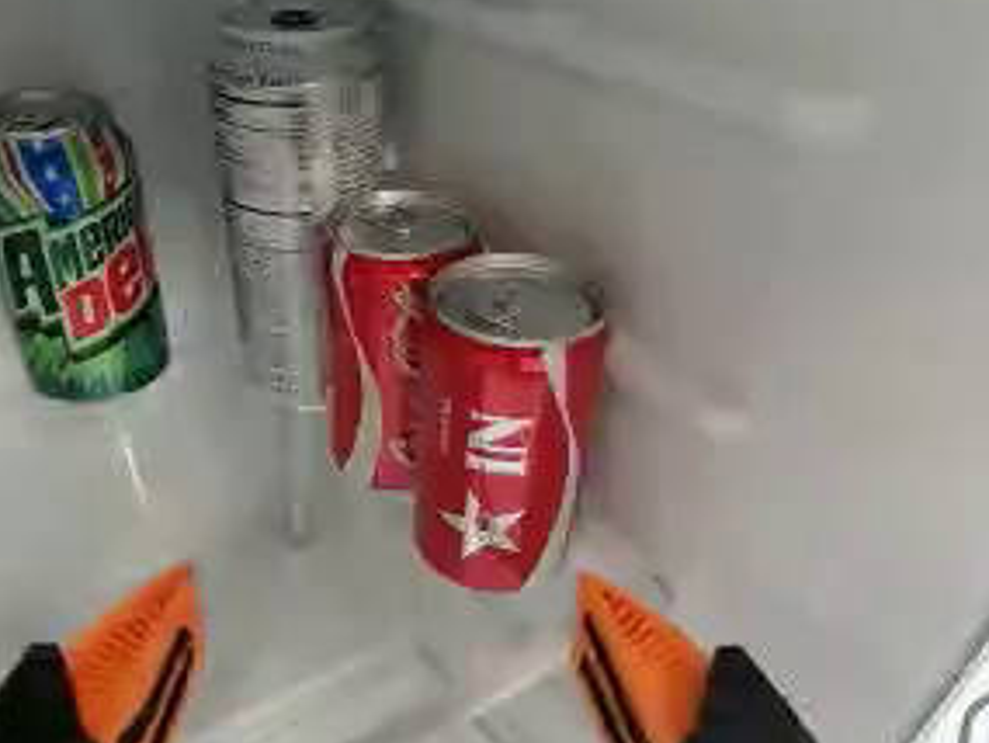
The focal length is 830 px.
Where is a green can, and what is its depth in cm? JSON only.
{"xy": [50, 161], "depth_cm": 30.4}
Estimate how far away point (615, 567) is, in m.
0.304
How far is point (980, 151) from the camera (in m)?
0.165
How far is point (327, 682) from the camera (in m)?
0.474
